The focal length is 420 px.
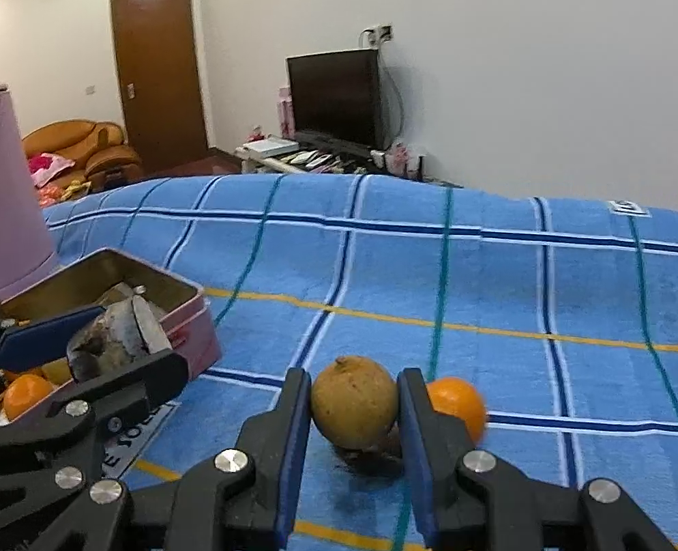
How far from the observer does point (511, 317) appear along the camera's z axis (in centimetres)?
27.1

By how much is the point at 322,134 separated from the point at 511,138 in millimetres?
1047

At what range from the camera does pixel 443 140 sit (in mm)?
1556

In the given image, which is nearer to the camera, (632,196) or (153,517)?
(153,517)

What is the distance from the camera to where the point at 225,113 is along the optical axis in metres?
3.711

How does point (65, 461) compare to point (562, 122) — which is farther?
point (562, 122)

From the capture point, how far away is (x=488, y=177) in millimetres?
1430

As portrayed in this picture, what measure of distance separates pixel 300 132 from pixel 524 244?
2.132 meters

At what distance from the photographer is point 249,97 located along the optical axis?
10.108 ft

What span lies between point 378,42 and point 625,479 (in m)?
1.867

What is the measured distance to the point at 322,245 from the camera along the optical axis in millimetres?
336

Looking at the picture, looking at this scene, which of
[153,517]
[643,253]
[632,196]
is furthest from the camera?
[632,196]

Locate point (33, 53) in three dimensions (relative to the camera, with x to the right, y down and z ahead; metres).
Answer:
(-3.031, -2.171, 2.868)

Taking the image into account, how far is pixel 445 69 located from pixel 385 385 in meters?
1.593

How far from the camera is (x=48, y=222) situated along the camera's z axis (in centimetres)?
49.1

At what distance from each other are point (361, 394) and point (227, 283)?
24.8cm

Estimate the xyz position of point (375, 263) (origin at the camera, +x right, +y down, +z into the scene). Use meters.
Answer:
(0.028, -0.009, 0.319)

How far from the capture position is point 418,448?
0.278 ft

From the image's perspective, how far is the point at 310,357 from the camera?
252 millimetres

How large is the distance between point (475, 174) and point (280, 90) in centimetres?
147.2

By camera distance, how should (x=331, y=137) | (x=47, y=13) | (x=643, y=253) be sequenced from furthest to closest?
1. (x=47, y=13)
2. (x=331, y=137)
3. (x=643, y=253)

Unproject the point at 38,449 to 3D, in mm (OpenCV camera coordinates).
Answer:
(-79, 45, 81)

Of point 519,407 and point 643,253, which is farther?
point 643,253
